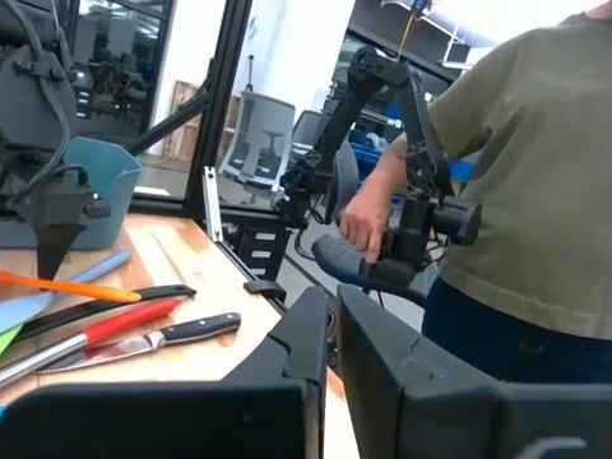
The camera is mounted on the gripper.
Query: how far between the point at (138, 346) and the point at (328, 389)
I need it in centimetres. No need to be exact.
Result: 19
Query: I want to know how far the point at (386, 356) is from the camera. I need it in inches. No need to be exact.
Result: 3
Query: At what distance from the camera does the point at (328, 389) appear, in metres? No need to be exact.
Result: 0.41
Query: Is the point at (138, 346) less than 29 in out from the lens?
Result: yep
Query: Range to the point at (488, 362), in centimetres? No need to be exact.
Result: 62
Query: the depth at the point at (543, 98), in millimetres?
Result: 541
